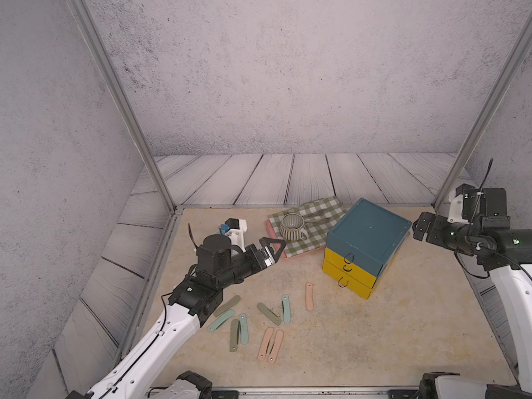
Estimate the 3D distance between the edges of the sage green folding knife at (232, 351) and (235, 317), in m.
0.100
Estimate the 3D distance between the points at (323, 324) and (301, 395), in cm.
20.9
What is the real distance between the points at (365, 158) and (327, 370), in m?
0.767
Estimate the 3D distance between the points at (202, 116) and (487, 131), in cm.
97.8
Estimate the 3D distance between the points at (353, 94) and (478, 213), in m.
0.587
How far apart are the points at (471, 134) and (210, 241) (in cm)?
97.5
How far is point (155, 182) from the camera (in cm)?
113.3
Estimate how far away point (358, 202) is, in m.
0.937
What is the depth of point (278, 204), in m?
1.270
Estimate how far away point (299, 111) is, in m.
0.958
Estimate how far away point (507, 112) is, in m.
0.872
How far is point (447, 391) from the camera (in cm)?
61.1
